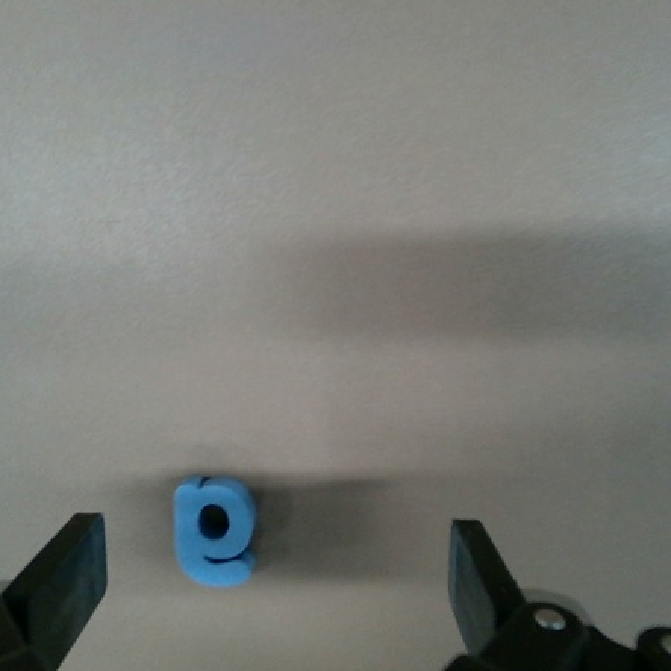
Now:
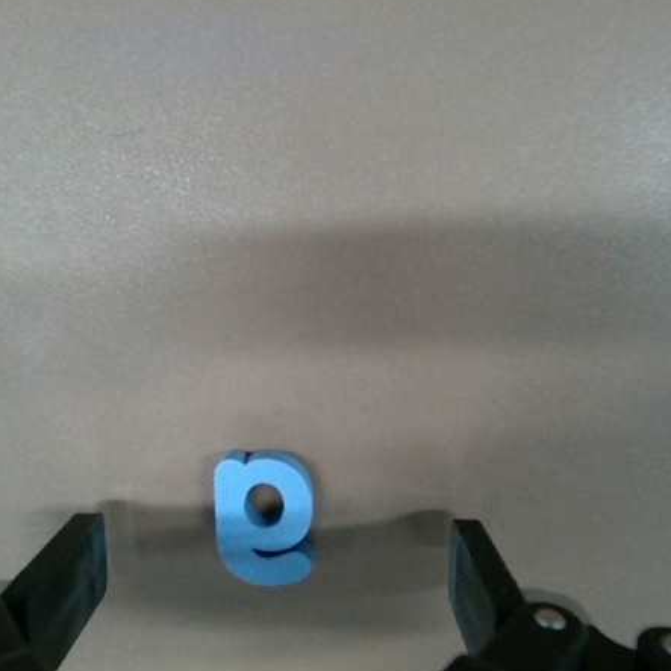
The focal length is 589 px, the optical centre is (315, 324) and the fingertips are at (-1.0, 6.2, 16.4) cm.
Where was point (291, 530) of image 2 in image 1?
[236, 542]
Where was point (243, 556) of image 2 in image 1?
[195, 562]
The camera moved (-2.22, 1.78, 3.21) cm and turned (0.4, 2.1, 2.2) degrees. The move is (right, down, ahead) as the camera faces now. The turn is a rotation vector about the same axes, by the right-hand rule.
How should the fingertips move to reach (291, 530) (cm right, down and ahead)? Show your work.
Same point in image 1: (236, 542)
Lens distortion: small
With the camera's turn undone = (236, 542) rotated by (-0.4, -2.1, -2.2) degrees = (222, 551)
Shift in x = 222 − 291 = -69 px
Pixels from centre = 222 − 315 = -93 px
Depth = (focal length × move right − pixels from centre × move ahead) ÷ shift = (589 × (-2.22) − (-93) × 3.21) ÷ (-69) = (-1307.58 − (-298.53)) ÷ (-69) = -1009.05 ÷ (-69) = 14.6 cm
Right of the camera = (x − centre x) × depth ÷ focal length = (291 − 315) × 14.6 ÷ 589 = -0.6 cm
Down from the camera = (y − centre y) × depth ÷ focal length = (530 − 324) × 14.6 ÷ 589 = 5.1 cm
Offset = (right, down, depth) − fingertips = (-0.6, 5.1, 14.6) − (-1.0, 6.2, 16.4) = (0.4, -1.1, -1.8) cm
Would closing now pinch that exact spot? maybe
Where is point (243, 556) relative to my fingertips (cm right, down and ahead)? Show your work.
Same point in image 1: (195, 562)
Lens distortion: small
With the camera's turn undone = (195, 562) rotated by (-0.4, -2.1, -2.2) degrees = (181, 574)
Shift in x = 181 − 243 = -62 px
Pixels from centre = 181 − 315 = -134 px
Depth = (focal length × move right − pixels from centre × move ahead) ÷ shift = (589 × (-2.22) − (-134) × 3.21) ÷ (-62) = (-1307.58 − (-430.14)) ÷ (-62) = -877.44 ÷ (-62) = 14.2 cm
Right of the camera = (x − centre x) × depth ÷ focal length = (243 − 315) × 14.2 ÷ 589 = -1.7 cm
Down from the camera = (y − centre y) × depth ÷ focal length = (556 − 324) × 14.2 ÷ 589 = 5.6 cm
Offset = (right, down, depth) − fingertips = (-1.7, 5.6, 14.2) − (-1.0, 6.2, 16.4) = (-0.7, -0.6, -2.2) cm
Would closing now pinch that exact spot? yes
